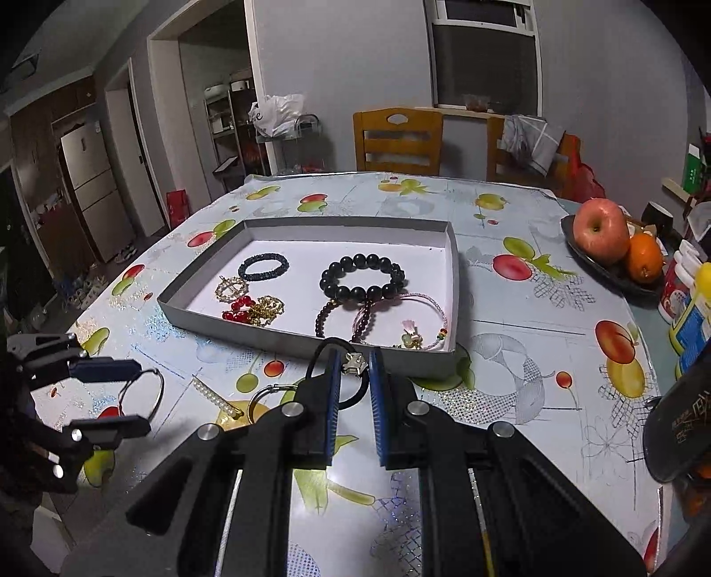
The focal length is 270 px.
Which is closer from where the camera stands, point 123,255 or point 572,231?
point 572,231

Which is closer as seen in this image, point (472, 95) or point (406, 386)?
point (406, 386)

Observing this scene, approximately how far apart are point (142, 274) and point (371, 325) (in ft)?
1.324

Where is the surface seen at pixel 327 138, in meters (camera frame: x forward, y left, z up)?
(1.284, 0.133, 0.807)

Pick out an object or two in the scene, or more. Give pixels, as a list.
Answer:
- black cord bracelet [351,364]

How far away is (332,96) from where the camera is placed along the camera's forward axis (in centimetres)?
111.7

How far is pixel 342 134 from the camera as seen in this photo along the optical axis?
4.075 feet

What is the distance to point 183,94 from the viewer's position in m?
1.587

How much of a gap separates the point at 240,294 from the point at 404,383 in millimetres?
245

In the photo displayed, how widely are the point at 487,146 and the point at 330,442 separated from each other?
4.408 ft

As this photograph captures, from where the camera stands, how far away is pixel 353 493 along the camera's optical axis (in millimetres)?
131

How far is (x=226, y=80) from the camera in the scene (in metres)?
1.899

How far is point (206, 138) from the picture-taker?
2023 mm

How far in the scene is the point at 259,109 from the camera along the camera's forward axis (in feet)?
3.384

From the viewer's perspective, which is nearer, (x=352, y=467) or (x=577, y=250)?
(x=352, y=467)

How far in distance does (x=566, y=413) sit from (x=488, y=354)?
86 mm

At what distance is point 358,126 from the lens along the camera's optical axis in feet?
3.603

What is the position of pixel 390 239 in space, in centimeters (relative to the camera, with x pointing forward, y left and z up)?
(33.3, -4.8, 6.4)
